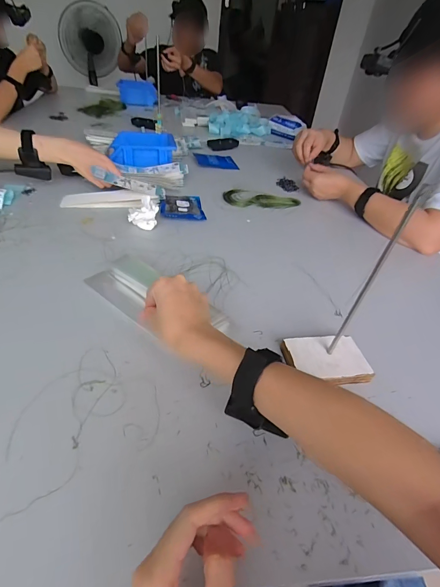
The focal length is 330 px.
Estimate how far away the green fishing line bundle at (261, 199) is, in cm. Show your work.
Opposite edges: (222, 194), (298, 206)
Physical size: about 19.9 cm
Size in the image = sqrt((298 - 222)^2 + (206 - 194)^2) = 77 px
Depth = focal length * physical size / size in the image = 330 * 19.9 / 77 = 85.3 cm
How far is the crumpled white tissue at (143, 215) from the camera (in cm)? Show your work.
Opposite edges: (144, 196), (144, 230)
Physical size: about 6.9 cm
Size in the image = 230 - 196 = 34 px
Depth = focal length * physical size / size in the image = 330 * 6.9 / 34 = 67.0 cm
